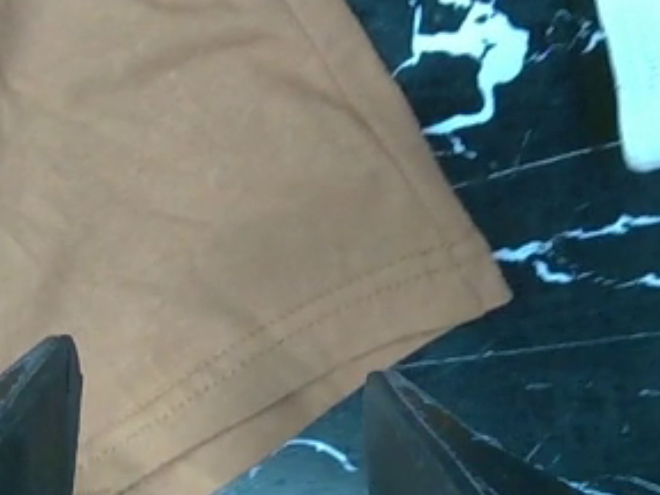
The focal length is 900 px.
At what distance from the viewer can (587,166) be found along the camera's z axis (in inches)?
7.40

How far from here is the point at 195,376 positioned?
0.643 feet

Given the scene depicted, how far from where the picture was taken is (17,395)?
12.3 cm

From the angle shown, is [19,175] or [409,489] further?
[19,175]

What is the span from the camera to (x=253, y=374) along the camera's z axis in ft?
0.640

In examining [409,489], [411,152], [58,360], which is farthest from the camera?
[411,152]

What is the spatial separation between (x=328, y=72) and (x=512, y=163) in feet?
0.137

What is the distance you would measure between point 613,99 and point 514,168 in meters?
0.023

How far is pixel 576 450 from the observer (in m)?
0.197

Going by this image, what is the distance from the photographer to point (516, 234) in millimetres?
191

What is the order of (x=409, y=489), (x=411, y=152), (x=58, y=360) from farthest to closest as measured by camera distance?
(x=411, y=152) → (x=58, y=360) → (x=409, y=489)

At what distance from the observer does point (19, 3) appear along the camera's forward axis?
18.6 centimetres

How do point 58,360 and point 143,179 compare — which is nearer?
point 58,360

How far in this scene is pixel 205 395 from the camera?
0.644 feet

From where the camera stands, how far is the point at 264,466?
202 mm

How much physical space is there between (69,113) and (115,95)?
0.011 metres

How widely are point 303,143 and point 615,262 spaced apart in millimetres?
68

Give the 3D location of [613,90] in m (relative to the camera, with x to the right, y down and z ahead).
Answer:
(0.055, -0.031, 0.185)

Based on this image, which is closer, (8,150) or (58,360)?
(58,360)

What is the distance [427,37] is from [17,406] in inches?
4.41

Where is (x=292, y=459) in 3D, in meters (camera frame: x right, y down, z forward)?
(-0.009, 0.048, 0.201)

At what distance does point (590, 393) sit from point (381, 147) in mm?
68

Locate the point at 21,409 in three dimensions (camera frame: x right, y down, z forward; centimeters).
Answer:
(-4.2, 2.2, 11.7)
